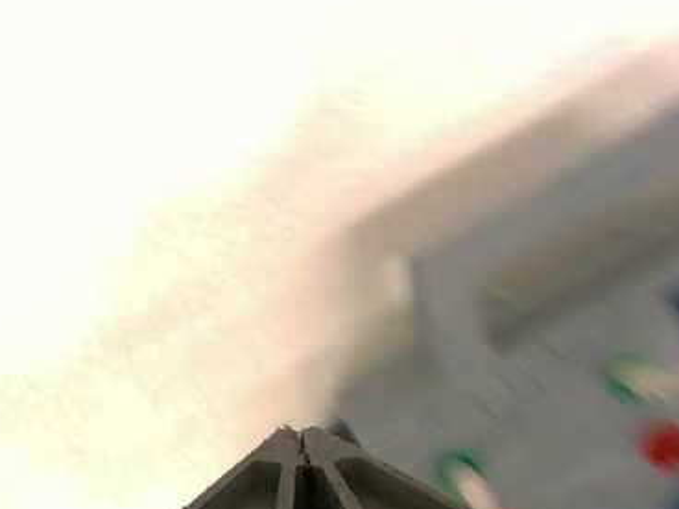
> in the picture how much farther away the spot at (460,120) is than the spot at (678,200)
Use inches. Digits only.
2.8
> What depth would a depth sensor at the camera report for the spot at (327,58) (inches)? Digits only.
13.0
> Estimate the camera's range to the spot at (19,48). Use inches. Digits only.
12.6
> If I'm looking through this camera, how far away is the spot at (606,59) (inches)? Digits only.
13.4
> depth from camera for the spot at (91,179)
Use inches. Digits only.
12.6
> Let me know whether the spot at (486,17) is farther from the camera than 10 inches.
Yes
